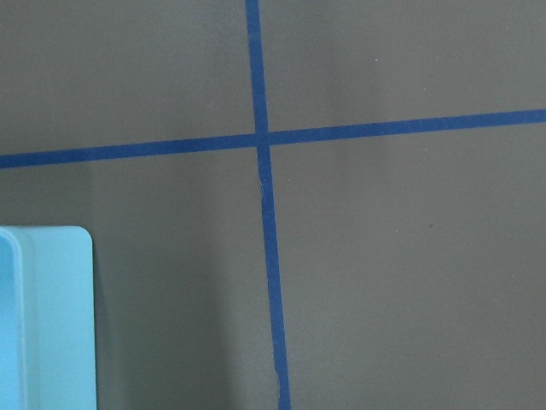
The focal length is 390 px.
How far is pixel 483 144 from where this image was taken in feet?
1.030

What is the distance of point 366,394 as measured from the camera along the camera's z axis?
1.044ft

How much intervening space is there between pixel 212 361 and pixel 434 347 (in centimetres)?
17.9

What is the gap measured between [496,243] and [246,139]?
0.217m

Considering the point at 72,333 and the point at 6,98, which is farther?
the point at 6,98

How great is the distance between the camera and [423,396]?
318 millimetres

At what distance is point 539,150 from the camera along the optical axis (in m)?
0.314

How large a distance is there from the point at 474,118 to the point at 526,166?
0.058 m

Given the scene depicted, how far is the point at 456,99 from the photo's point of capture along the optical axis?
0.313 meters

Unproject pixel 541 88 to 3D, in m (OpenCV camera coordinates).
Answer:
(0.214, -0.092, 0.313)

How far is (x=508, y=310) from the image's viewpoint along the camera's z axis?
1.041 ft

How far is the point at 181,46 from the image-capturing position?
311 millimetres

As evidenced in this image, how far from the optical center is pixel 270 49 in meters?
0.311

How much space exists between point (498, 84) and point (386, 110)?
0.092 meters

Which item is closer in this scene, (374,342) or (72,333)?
(72,333)

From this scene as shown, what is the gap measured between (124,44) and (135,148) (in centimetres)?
8.2

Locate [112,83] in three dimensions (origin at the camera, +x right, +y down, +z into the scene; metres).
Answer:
(-0.127, -0.095, 0.311)

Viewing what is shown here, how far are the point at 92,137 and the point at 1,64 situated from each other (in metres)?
0.093

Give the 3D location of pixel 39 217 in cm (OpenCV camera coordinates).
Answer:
(-18.6, 1.1, 31.3)

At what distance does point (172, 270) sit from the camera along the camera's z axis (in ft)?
1.033
